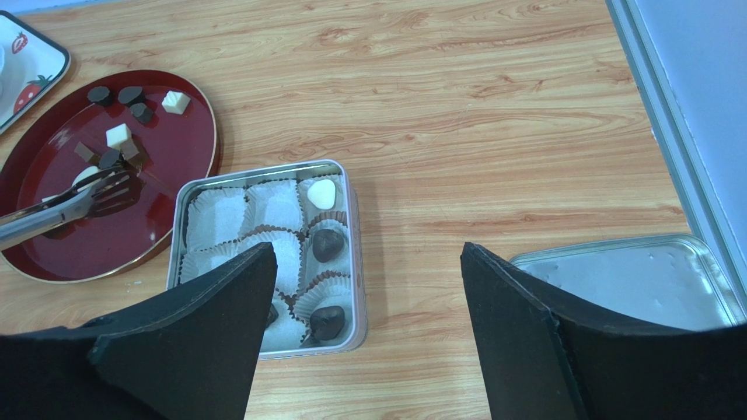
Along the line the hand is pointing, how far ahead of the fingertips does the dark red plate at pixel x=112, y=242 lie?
Estimated 169 millimetres.

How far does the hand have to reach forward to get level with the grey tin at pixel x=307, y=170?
About 205 millimetres, forward only.

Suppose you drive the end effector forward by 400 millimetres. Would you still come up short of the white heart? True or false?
False

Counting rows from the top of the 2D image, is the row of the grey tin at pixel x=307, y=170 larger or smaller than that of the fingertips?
The row number is smaller for the grey tin at pixel x=307, y=170.

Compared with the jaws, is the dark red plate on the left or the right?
Left, I think.

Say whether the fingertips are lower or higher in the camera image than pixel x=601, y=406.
In the camera image, the fingertips appear higher than pixel x=601, y=406.

